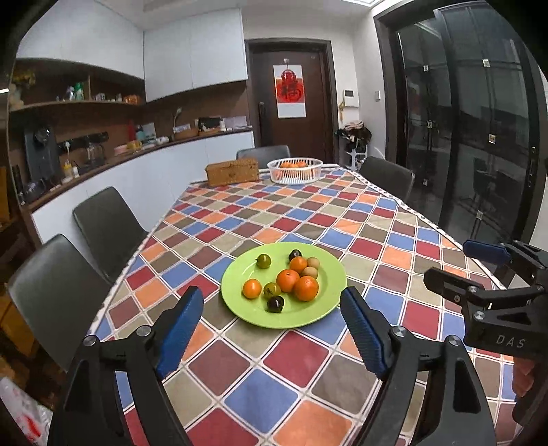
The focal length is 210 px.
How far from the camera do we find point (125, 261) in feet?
2.816

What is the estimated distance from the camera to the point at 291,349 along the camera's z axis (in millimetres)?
258

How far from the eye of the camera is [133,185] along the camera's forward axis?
1.211 meters

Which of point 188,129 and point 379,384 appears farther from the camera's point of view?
point 188,129

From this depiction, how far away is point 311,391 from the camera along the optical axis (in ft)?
0.651

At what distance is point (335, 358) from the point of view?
23.5cm

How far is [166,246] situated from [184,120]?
6.291ft

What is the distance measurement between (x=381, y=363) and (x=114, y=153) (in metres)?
1.951

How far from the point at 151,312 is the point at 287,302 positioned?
0.251 metres

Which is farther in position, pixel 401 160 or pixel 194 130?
pixel 194 130

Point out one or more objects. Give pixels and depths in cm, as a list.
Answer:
- brown wicker box (232, 172): 95.9 cm
- green plate (319, 310): 29.2 cm
- white basket (295, 170): 83.6 cm

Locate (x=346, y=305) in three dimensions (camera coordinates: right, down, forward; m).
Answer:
(0.043, 0.041, 0.110)

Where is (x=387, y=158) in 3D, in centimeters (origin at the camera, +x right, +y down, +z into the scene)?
(111.7, -72.1, 172.1)

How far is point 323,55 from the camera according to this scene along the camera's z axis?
1.742 metres

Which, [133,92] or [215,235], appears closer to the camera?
[215,235]

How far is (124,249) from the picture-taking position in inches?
34.33

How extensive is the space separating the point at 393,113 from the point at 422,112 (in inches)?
12.86

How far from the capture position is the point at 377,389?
182 millimetres
